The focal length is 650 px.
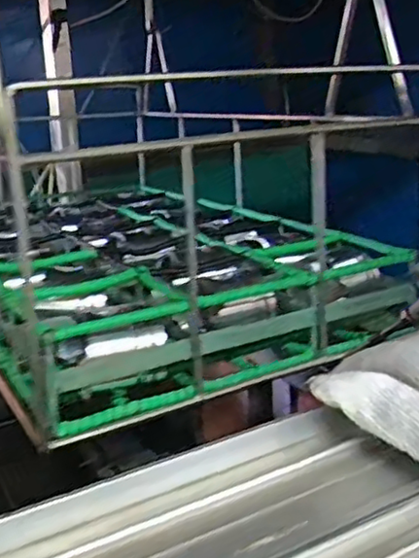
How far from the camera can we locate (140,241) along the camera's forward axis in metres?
0.966

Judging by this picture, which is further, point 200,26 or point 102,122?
point 102,122

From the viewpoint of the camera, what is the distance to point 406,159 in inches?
33.28

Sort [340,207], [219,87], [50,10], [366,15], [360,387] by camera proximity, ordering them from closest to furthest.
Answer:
[360,387]
[366,15]
[340,207]
[219,87]
[50,10]

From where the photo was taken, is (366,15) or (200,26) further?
(200,26)

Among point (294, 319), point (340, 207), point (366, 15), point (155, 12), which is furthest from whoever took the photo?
point (155, 12)

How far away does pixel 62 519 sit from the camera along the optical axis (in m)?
0.282

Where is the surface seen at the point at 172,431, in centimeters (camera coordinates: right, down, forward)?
(-7.4, 29.9, 131.1)

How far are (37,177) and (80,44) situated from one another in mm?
373

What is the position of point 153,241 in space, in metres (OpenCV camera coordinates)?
(-0.084, -0.056, 0.962)

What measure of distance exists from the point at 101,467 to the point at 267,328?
2.396 feet

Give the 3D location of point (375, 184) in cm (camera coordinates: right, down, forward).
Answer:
(23.7, -13.6, 93.1)

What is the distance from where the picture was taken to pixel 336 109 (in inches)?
35.50

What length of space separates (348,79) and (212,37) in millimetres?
450

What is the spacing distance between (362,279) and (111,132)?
34.02 inches

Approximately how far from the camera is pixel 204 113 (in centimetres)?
125.4

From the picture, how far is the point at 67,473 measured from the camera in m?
1.299

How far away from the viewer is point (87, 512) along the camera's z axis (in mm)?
286

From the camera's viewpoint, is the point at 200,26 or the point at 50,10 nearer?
the point at 200,26

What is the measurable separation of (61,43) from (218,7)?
1.613 ft

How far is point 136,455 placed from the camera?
1316mm

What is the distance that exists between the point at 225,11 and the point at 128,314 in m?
0.757

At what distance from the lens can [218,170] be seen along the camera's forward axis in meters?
1.161
